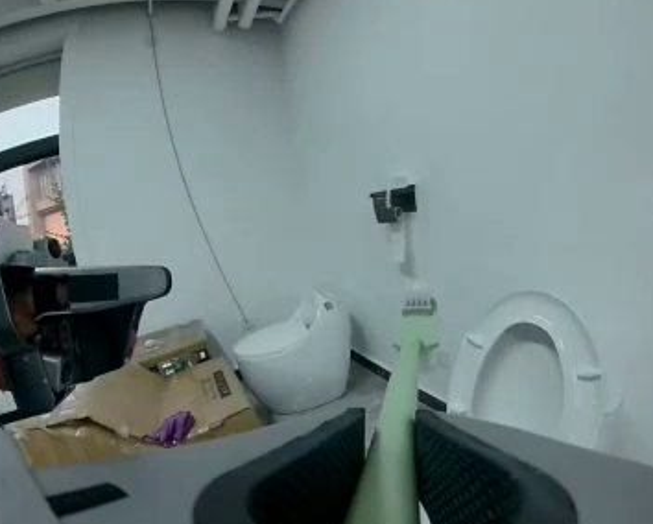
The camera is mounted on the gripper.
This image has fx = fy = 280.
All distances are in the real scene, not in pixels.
Prompt: Next, the distance between point (482,327) and point (235,181).
Response: Approximately 1.85 m

Prompt: farther from camera: point (482,327) than point (242,310)? Return a boolean.
Response: False

Prompt: Camera-to-point (205,382) range?
Response: Approximately 1.13 m

Prompt: From this vantage point, how far off is point (176,342)?
Response: Approximately 1.44 m

